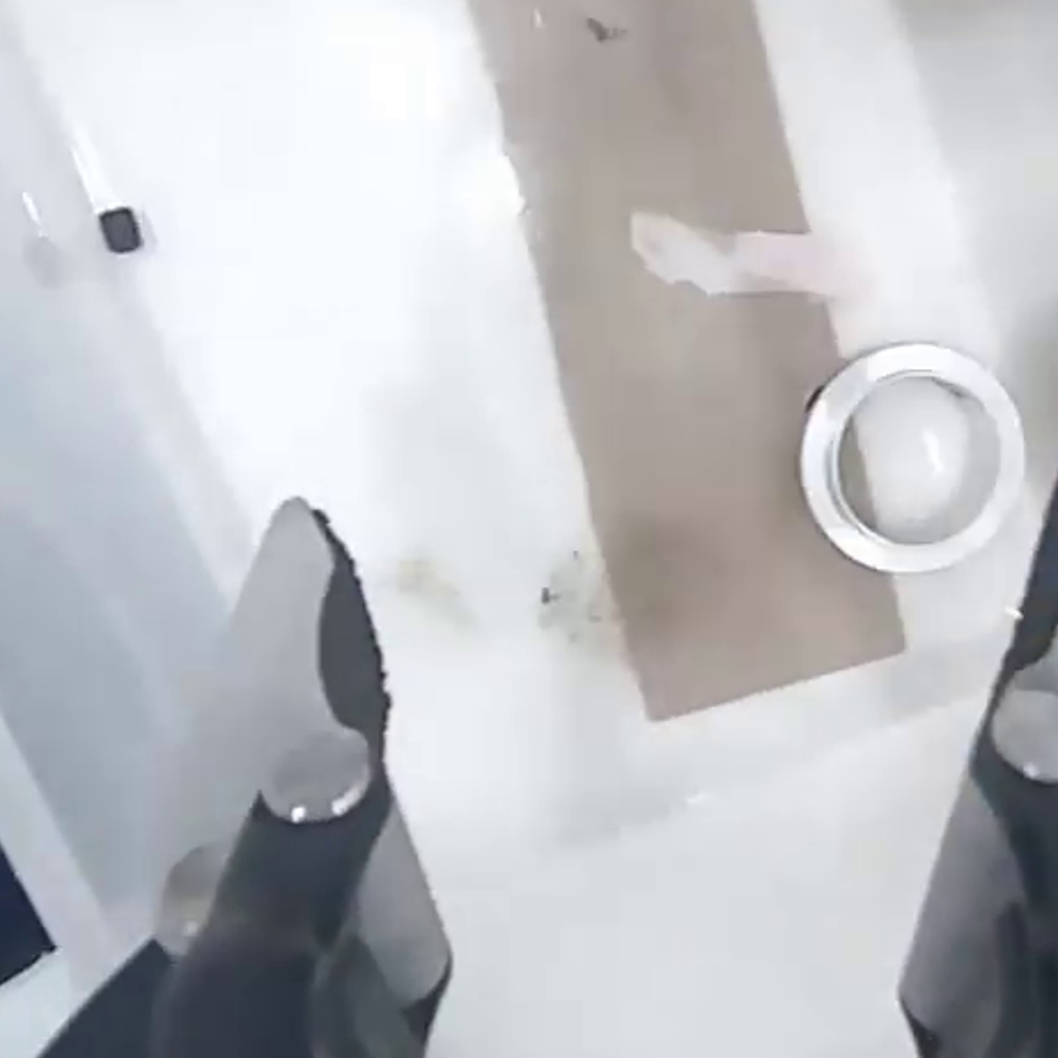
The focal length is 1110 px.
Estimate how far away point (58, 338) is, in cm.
22.7
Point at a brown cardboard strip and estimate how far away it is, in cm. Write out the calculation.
Location: (625, 106)
Opposite edges: (521, 227), (793, 160)
Size in the image = √((793 − 521)² + (227 − 160)²) = 280 px
True size ≈ 6.0 cm
Distance from the camera = focal length × true size ÷ size in the image = 1110 × 6.0 ÷ 280 = 23.8 cm
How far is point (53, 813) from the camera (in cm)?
14.9
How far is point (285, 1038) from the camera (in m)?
0.069
